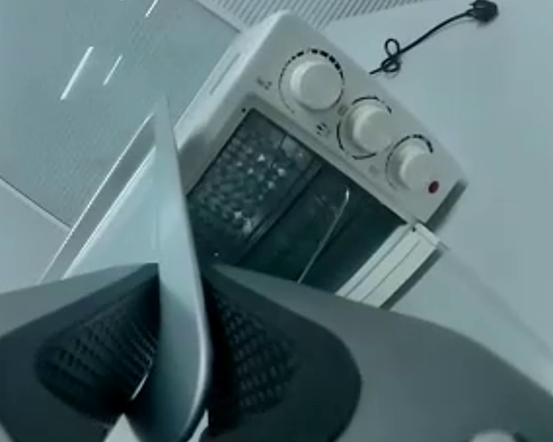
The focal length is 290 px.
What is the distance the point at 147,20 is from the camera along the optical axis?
72.7 centimetres

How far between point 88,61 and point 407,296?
105.1cm

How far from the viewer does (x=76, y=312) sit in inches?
2.66

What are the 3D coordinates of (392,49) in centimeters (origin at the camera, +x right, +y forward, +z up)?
(25.1, 53.3, 31.6)

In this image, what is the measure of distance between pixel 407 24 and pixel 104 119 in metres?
0.96

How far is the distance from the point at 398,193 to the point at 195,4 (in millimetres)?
870

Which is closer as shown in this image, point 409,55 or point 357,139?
point 357,139

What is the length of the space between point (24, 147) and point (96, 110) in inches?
14.59

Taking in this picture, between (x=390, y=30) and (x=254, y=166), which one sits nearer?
(x=254, y=166)

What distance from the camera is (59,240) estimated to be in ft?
3.61

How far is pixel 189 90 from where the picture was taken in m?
0.89

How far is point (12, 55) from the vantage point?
2.136 ft

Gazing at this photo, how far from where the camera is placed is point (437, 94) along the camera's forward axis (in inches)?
15.98

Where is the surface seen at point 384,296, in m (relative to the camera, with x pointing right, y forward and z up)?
(0.112, 0.329, -0.081)

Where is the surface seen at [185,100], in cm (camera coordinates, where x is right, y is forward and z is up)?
(-29.4, 90.2, 40.0)

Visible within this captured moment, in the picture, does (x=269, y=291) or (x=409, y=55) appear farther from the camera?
(x=409, y=55)

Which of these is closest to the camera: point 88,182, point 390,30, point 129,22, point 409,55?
point 409,55

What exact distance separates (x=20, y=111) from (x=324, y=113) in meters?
1.16

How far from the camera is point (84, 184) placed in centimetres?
98.5

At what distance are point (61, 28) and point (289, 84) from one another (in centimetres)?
100.0

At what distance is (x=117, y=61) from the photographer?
77.3 cm

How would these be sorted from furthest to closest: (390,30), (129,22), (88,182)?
1. (88,182)
2. (129,22)
3. (390,30)

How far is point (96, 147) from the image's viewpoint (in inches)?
36.08
